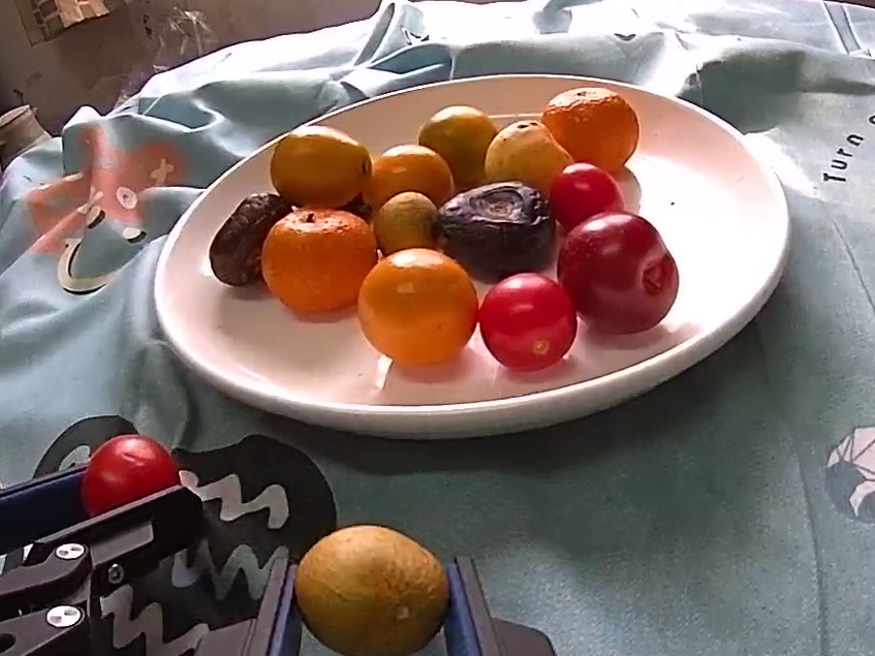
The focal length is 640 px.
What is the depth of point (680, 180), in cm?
24.8
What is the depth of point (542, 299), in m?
0.180
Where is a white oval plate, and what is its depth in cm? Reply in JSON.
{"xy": [697, 183], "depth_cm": 23.9}
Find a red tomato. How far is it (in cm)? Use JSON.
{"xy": [526, 318], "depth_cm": 18.1}
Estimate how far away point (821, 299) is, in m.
0.180
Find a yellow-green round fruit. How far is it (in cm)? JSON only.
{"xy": [405, 220], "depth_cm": 23.7}
